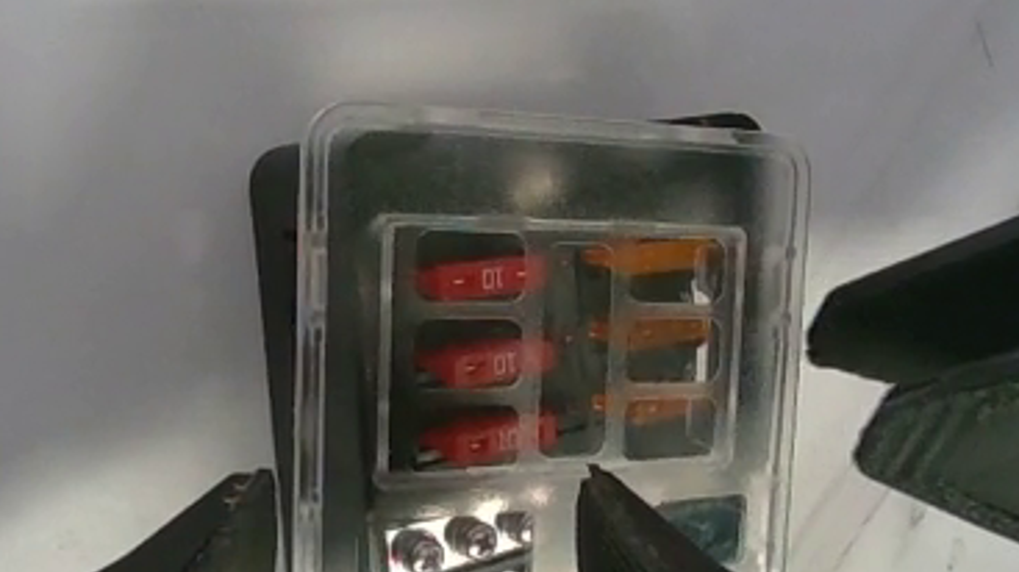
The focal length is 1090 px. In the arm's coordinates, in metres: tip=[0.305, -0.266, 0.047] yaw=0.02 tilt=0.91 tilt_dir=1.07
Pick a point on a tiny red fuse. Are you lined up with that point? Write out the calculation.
Tiny red fuse: pixel (476, 440)
Spot straight below the gripper: (368, 480)
Error right in the image ~ 0.016 m
Error up in the image ~ 0.005 m
Image right, in the arm's axes = (cos(yaw), sin(yaw)) = (cos(0.02), sin(0.02)) = (1.000, 0.020)
Image up, in the arm's axes = (-sin(yaw), cos(yaw)) = (-0.020, 1.000)
Move = error right * image right + error up * image up = 0.016 * (1.000, 0.020) + 0.005 * (-0.020, 1.000) = (0.016, 0.005) m
New position = tip + move = (0.305, -0.266) + (0.016, 0.005) = (0.321, -0.261) m
Distance to move = sqrt(0.016**2 + 0.005**2) = 0.017 m
Lined up (within 0.02 m)? 0.017 < 0.02, so yes
